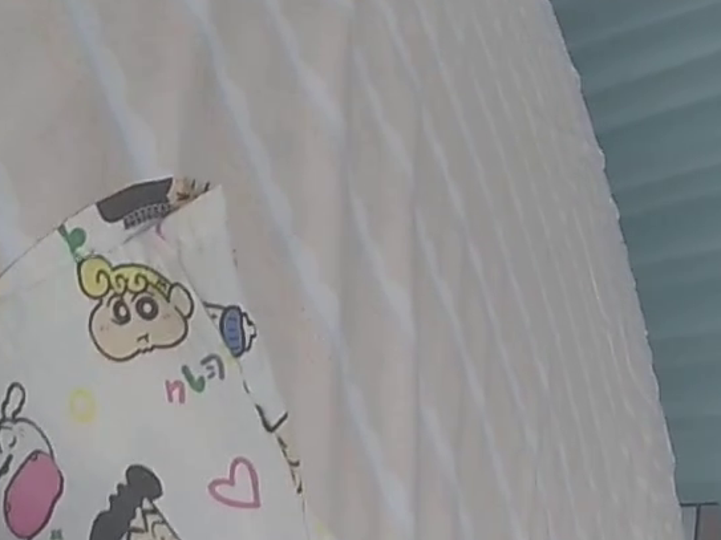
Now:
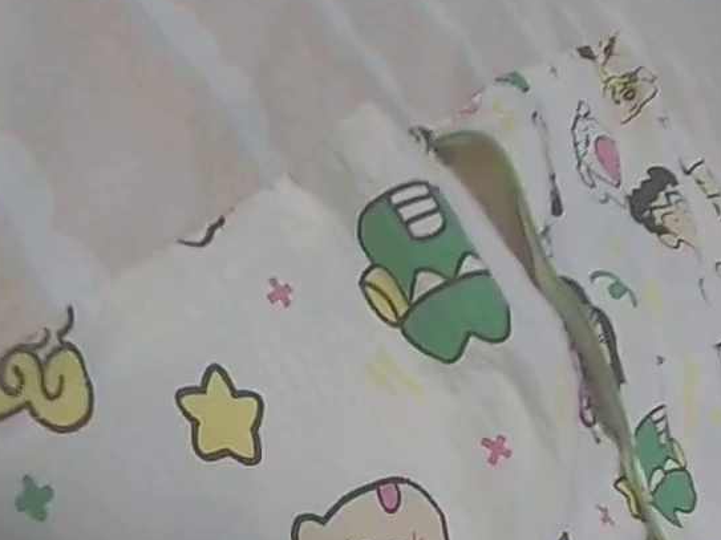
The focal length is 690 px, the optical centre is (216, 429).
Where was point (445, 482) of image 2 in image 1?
out of view
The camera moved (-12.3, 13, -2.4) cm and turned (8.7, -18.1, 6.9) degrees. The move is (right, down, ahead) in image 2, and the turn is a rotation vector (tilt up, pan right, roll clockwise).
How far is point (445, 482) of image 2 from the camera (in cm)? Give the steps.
Same point in image 1: out of view, so can't triangulate
Depth by eye: about 17.2 cm
